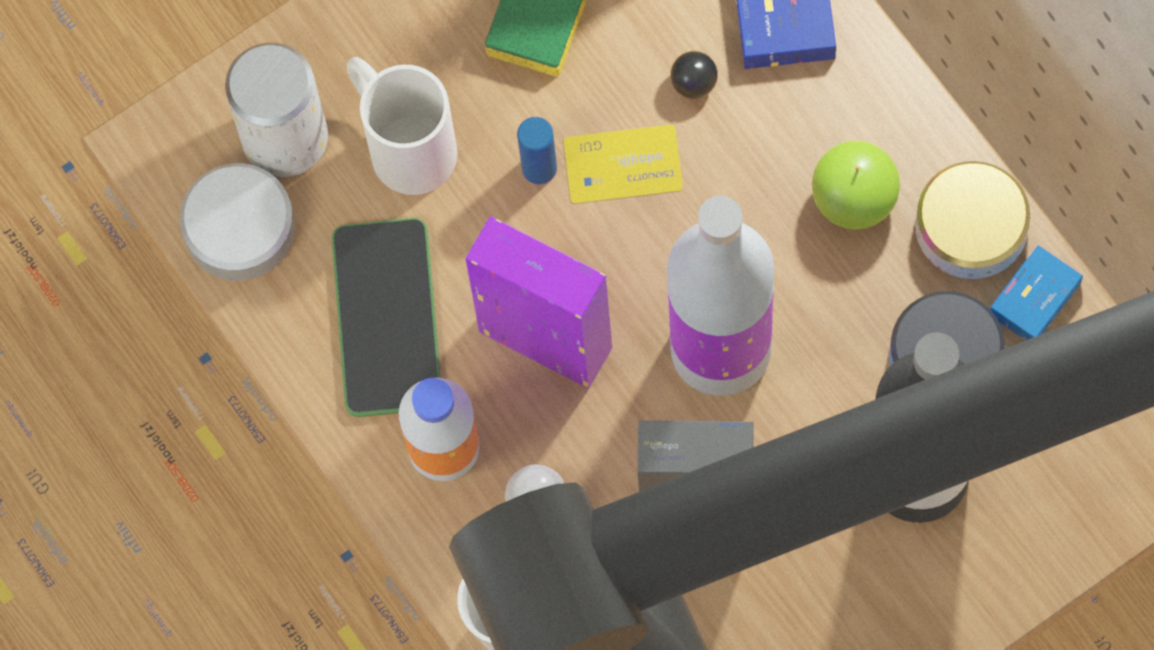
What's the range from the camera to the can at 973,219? The depth is 3.18 metres.
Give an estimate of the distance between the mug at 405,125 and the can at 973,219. ~0.44 metres
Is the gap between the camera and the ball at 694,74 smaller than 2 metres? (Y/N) N
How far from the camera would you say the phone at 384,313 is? Approximately 3.20 metres.
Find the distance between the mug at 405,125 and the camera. Close to 3.25 metres.
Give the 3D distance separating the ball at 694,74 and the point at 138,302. Around 0.92 metres, point to point.
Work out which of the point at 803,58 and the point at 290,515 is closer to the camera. The point at 803,58 is the nearer one.
